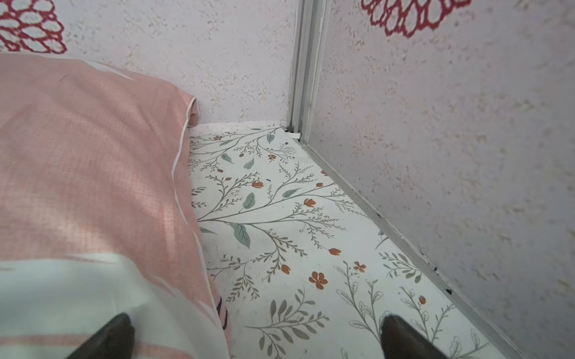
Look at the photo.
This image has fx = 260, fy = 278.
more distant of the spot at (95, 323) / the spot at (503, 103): The spot at (503, 103).
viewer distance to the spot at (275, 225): 29.7 cm.
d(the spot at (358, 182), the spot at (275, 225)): 19.5 cm.
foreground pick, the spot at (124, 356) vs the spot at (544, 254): The spot at (124, 356).
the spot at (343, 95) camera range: 43.2 cm.
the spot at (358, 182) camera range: 43.6 cm.
